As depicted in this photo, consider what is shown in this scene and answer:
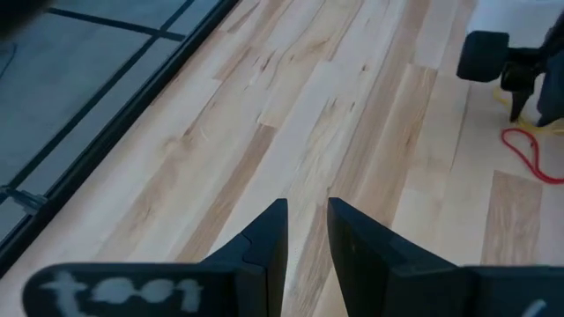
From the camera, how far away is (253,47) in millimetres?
500

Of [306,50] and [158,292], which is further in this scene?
[306,50]

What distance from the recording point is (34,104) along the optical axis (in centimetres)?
184.3

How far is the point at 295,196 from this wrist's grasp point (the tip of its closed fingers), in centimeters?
23.5

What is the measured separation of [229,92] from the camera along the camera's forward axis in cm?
45.1

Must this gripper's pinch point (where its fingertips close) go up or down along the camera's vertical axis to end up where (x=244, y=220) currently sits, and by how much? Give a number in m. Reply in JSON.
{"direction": "down", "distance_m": 0.051}

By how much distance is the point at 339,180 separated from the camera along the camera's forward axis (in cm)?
34.6

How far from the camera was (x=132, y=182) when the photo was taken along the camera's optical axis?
38.8 centimetres

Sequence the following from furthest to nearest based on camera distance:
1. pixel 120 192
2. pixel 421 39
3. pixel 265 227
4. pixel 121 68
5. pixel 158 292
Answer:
1. pixel 121 68
2. pixel 421 39
3. pixel 120 192
4. pixel 265 227
5. pixel 158 292

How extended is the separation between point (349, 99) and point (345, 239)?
354mm

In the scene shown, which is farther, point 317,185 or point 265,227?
point 317,185

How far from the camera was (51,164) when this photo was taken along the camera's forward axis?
5.071 feet

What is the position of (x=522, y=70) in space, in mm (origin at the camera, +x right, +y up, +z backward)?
(245, 93, -290)

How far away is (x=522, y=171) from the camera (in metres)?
0.32

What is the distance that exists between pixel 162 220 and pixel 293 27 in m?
0.39

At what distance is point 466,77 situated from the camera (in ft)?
1.00

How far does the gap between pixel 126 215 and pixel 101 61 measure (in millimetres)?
2104

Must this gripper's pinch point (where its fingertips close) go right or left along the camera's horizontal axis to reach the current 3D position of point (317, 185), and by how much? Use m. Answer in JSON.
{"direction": "right", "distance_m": 0.031}

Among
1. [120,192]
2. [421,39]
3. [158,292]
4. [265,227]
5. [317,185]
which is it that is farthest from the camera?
[421,39]

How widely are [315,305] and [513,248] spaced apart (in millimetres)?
204

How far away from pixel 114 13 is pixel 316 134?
2681 millimetres

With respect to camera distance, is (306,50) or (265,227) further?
(306,50)

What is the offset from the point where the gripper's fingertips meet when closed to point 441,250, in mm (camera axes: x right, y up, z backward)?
(151, -72, -180)

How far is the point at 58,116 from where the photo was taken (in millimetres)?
1746

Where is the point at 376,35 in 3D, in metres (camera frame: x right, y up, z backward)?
(0.154, 0.209, -0.471)

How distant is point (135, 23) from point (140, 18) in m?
0.07

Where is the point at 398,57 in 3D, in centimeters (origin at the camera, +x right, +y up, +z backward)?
(17.7, 16.1, -43.8)
